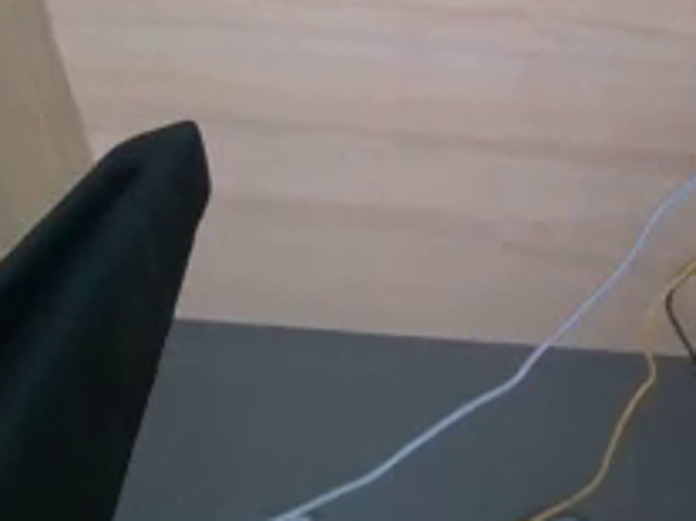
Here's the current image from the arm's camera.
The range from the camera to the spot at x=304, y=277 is 1.27 metres.
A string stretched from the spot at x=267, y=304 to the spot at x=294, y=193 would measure 0.19 metres.
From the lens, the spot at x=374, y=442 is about 1.24 metres away.
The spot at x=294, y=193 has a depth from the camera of 1.18 metres.
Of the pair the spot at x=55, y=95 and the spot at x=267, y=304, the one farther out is the spot at x=267, y=304.
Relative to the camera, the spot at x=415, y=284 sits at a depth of 1.25 metres.
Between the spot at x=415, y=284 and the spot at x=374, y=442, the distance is 0.17 metres.
